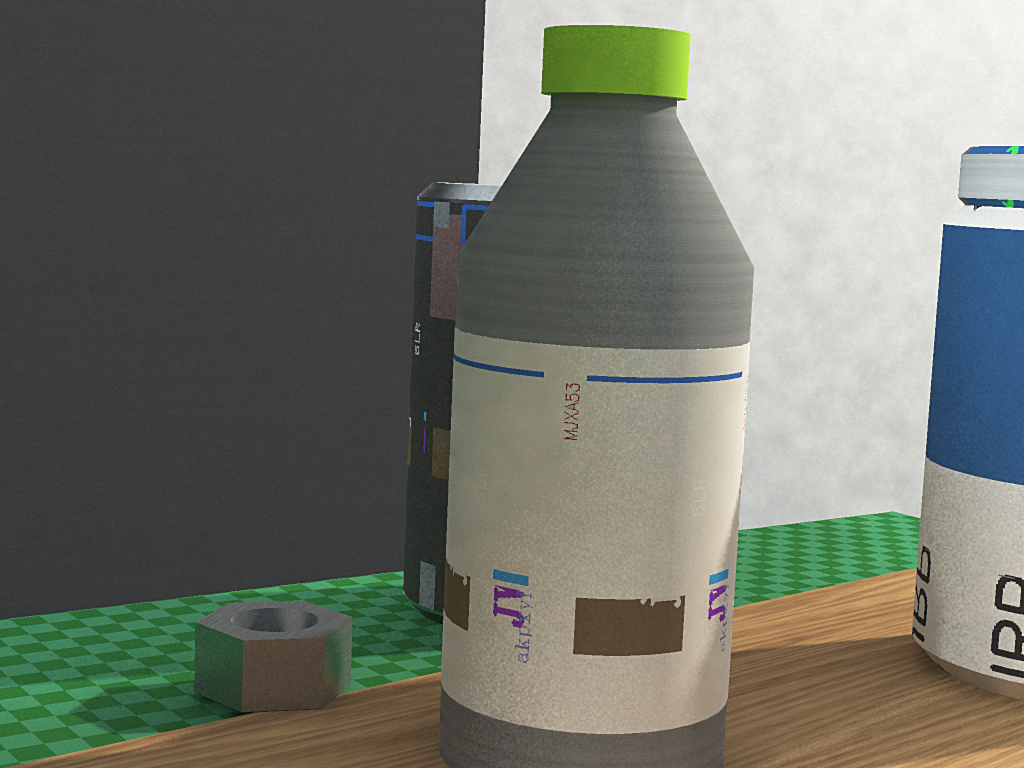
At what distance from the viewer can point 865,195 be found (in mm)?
3119

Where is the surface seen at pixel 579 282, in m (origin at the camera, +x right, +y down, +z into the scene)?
(0.013, -0.019, 0.309)

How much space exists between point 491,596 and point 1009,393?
147 mm

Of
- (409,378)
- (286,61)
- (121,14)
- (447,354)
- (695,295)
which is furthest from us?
(409,378)

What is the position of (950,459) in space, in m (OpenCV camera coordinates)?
(0.111, 0.019, 0.410)

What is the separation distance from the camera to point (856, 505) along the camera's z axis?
10.490ft

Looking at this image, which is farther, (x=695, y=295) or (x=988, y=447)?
(x=988, y=447)

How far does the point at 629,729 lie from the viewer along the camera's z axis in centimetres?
32.0

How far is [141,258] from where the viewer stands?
78.6cm

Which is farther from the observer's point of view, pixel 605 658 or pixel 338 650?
pixel 338 650

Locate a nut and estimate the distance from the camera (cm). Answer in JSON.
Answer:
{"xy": [273, 658], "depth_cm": 36.7}

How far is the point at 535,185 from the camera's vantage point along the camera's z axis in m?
0.321

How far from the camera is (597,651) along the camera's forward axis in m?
0.317

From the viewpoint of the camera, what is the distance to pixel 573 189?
1.037 feet

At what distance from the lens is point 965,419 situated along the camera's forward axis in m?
0.404

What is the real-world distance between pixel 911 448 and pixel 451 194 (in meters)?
2.872

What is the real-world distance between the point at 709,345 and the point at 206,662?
14.3 centimetres

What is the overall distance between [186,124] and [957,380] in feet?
1.594
